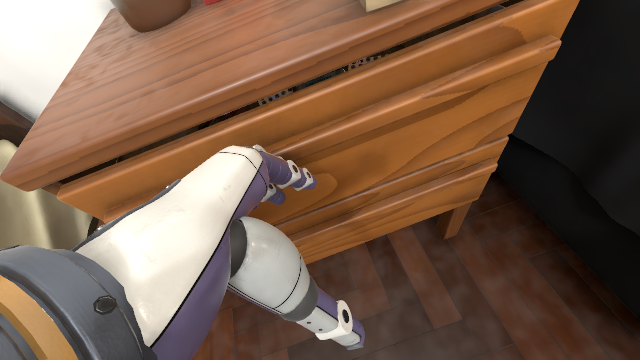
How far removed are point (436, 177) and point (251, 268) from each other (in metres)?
0.348

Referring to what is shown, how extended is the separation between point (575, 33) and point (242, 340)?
900 mm

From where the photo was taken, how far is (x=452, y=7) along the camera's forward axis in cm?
20.0

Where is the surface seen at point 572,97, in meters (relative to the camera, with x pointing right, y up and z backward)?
(0.389, 0.127, -0.392)

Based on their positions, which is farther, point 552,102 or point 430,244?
point 430,244

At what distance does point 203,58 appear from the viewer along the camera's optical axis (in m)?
0.237

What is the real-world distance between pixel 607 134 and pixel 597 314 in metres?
0.418

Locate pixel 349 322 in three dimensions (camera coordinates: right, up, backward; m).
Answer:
(0.016, -0.079, -0.141)

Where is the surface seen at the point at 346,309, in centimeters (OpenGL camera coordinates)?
(1.5, -7.3, -14.4)

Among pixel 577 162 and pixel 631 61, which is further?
pixel 577 162

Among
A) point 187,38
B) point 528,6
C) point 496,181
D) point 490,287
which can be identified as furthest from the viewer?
point 496,181

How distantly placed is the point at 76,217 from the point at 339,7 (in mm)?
718

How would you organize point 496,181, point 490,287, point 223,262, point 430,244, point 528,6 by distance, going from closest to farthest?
point 223,262, point 528,6, point 490,287, point 430,244, point 496,181

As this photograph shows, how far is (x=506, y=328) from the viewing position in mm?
555

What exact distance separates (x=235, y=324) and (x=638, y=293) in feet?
2.742

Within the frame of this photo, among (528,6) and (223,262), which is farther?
(528,6)

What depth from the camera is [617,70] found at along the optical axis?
0.326m

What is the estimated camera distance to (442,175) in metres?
0.378

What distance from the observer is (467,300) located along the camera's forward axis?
60.0 centimetres

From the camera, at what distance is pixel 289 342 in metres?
0.641

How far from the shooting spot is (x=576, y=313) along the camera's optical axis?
1.774 ft

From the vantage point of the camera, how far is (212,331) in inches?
27.60

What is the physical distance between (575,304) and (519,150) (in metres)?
0.353
